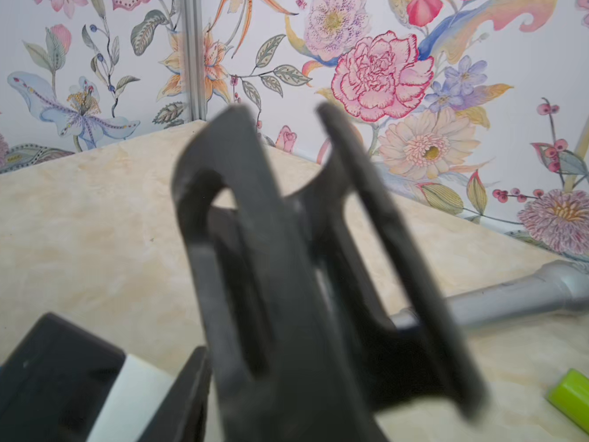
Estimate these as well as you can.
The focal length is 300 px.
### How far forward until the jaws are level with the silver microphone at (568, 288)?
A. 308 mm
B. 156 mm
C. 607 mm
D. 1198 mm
B

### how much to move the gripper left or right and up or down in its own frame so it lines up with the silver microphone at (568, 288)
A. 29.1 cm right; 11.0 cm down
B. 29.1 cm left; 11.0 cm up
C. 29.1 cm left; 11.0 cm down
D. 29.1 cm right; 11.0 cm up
A

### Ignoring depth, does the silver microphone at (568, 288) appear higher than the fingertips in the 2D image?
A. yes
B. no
A

